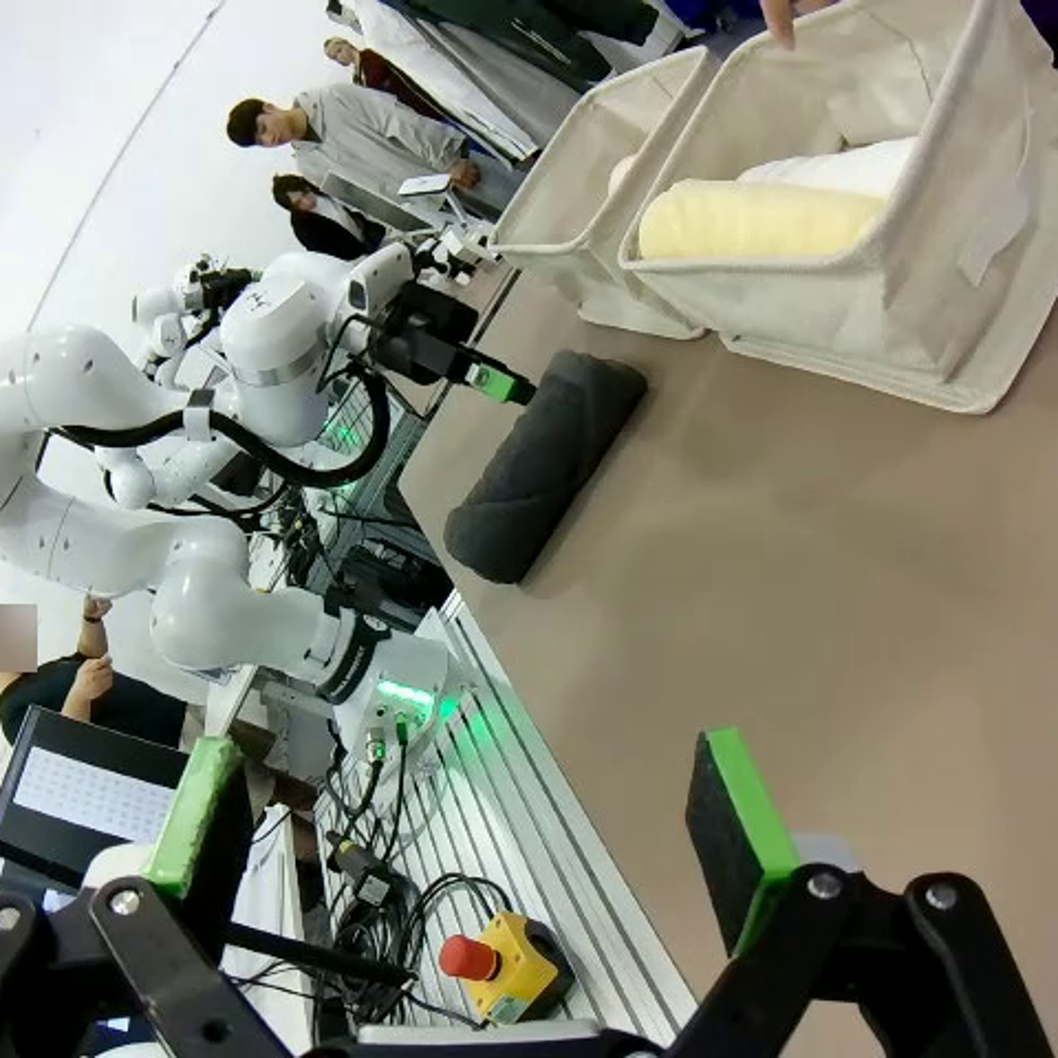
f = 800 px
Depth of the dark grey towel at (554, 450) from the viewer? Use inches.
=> 25.9 inches
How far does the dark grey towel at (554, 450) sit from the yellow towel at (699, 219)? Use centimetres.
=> 25.3 centimetres
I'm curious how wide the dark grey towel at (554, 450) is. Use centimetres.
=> 7.5 centimetres
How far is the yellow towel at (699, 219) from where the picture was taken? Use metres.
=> 0.448 metres
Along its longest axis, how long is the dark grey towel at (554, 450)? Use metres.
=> 0.209 metres
